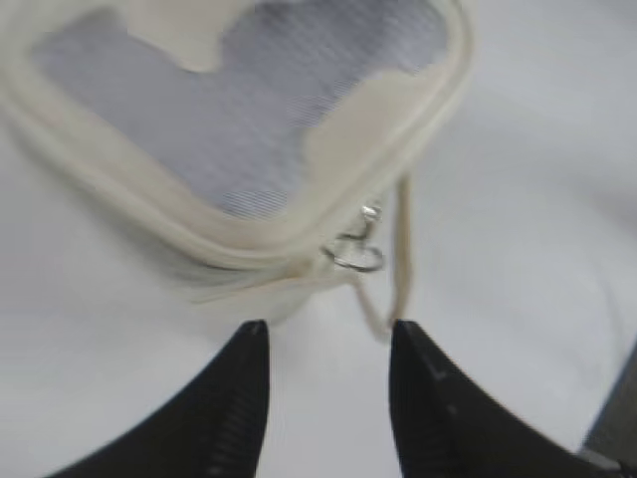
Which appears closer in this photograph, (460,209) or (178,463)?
(178,463)

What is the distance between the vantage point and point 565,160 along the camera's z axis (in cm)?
36.9

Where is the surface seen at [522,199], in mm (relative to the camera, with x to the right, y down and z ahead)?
(145, -16, 350)

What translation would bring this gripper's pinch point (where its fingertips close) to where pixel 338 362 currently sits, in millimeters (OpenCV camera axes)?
(10, 51, 168)

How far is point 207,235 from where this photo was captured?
0.572 feet

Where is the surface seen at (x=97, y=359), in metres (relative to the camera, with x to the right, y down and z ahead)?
(-0.122, 0.076, 0.272)

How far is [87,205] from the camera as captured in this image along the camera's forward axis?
0.31 metres

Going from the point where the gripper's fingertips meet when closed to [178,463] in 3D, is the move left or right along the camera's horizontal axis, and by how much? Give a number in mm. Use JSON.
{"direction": "left", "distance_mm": 20}

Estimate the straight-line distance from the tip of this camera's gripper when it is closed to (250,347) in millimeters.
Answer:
27

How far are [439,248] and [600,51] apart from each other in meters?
0.24

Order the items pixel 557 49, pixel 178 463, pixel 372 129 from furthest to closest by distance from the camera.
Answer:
pixel 557 49 > pixel 372 129 > pixel 178 463

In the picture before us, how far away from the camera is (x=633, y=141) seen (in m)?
0.39

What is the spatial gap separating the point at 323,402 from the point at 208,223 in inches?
5.98

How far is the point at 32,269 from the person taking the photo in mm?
286

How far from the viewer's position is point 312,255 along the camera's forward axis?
0.18 meters

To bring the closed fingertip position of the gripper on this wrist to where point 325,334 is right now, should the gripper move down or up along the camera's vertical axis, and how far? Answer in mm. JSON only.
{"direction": "down", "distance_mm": 35}

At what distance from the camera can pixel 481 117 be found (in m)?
0.37

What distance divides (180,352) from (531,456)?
0.795 feet

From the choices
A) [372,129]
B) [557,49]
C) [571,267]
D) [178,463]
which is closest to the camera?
[178,463]

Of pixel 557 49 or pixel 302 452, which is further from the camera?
pixel 557 49

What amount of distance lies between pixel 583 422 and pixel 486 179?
165 mm

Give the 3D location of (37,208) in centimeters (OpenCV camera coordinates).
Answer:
(-17.1, -0.9, 30.1)

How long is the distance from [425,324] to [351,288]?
51 mm

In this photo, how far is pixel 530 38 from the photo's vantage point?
0.41 m

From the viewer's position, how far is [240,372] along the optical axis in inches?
3.57

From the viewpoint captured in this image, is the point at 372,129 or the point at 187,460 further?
the point at 372,129

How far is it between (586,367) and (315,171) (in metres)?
0.23
